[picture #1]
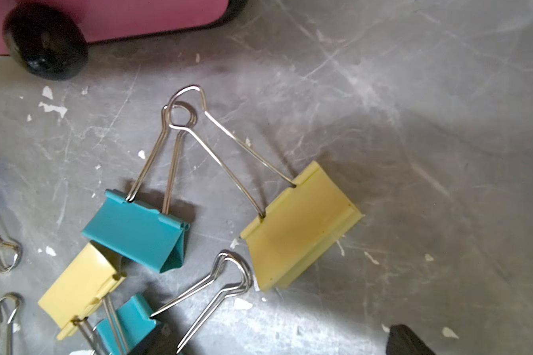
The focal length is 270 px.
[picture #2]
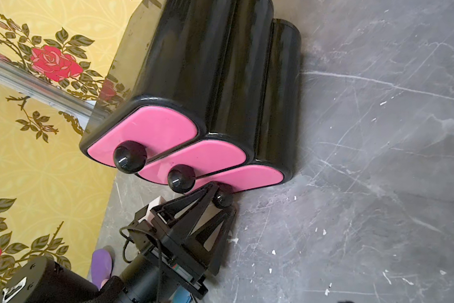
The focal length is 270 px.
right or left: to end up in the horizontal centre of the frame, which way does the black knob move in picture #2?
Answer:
right
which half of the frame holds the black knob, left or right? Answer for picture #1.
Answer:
left
